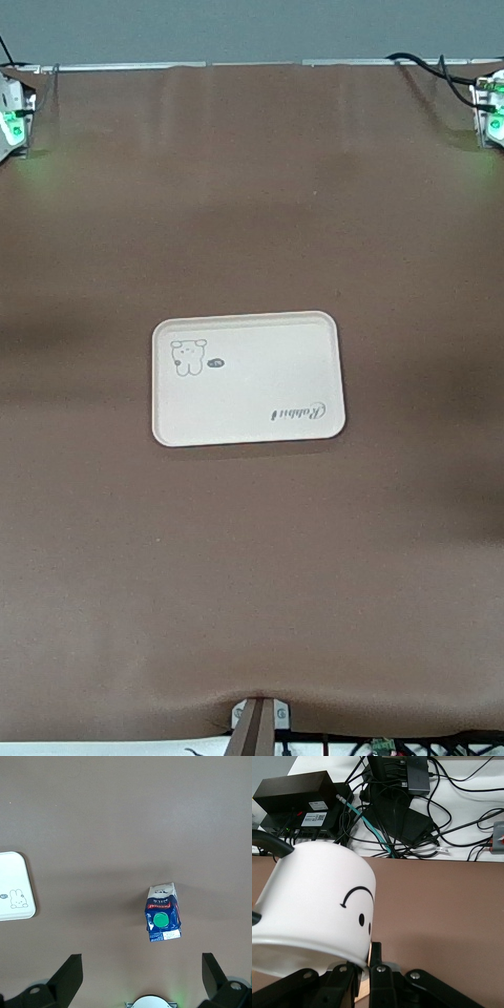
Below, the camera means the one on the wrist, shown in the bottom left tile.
1. Would the hand remain short of the milk at (163, 914) following a 10 cm forward move along its axis?
Yep.
2. Quick one: lateral offset from the jaws to the milk at (163, 914)?
Right by 3.1 cm.
